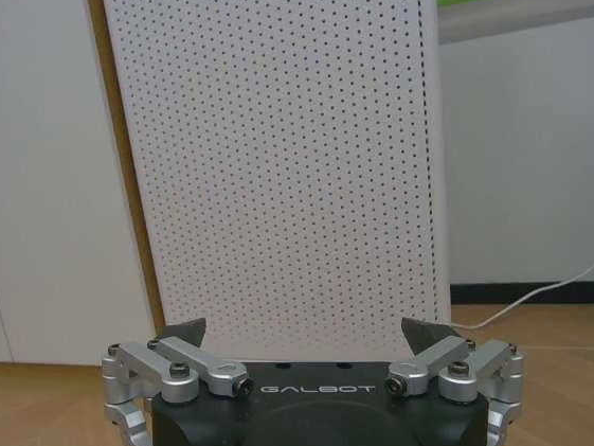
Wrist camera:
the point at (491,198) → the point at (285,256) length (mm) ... 592
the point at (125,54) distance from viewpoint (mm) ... 721
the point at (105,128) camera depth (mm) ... 744
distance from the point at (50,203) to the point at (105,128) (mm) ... 199
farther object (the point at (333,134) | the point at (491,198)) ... point at (491,198)
